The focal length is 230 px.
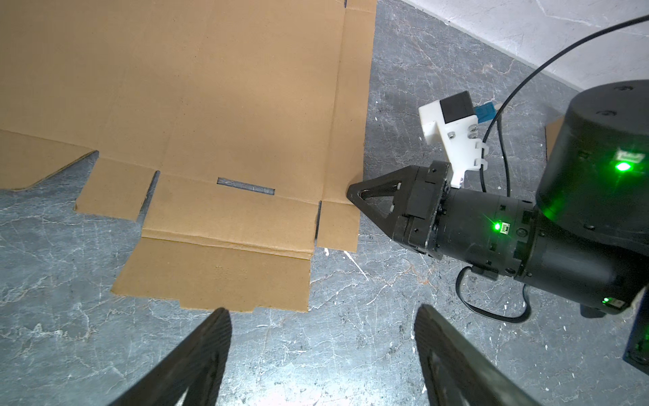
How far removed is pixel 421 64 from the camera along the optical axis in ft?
1.168

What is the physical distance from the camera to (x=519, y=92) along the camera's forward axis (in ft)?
1.379

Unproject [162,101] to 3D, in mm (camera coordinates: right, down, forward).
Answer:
(-164, -86, 230)

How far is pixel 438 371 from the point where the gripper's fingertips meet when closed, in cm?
4.4

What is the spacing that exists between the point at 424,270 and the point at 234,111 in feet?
0.938

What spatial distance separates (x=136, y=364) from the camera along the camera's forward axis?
0.184m

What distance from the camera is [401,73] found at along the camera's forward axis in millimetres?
339

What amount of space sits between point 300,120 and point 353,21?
0.175 metres

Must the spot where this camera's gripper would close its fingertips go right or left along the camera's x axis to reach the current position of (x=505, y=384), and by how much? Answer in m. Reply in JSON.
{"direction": "right", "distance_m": 0.047}

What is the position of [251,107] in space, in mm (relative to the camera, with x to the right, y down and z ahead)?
(-81, -89, 257)

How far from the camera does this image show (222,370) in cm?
8.9

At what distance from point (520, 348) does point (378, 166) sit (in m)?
0.296

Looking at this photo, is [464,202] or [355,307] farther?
[355,307]

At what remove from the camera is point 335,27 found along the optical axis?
1.038 feet

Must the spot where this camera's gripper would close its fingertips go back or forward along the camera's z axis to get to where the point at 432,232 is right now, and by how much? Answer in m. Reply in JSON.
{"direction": "forward", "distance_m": 0.081}

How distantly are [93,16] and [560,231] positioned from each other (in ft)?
1.421

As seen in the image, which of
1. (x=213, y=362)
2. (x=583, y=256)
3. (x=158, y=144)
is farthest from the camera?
(x=158, y=144)

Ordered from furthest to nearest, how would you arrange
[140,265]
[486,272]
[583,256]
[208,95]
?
1. [208,95]
2. [140,265]
3. [486,272]
4. [583,256]

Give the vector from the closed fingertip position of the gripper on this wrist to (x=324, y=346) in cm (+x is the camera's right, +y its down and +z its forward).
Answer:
(0.1, 9.5, 13.5)

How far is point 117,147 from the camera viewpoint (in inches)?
8.26

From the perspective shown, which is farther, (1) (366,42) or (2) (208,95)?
(1) (366,42)

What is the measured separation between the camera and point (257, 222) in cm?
23.3

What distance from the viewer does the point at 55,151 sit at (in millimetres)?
195

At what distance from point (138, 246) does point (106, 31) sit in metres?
0.205

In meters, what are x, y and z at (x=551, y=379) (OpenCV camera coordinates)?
(0.308, 0.238, 0.308)

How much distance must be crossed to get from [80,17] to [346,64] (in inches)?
11.16

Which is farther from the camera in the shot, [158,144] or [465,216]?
[158,144]
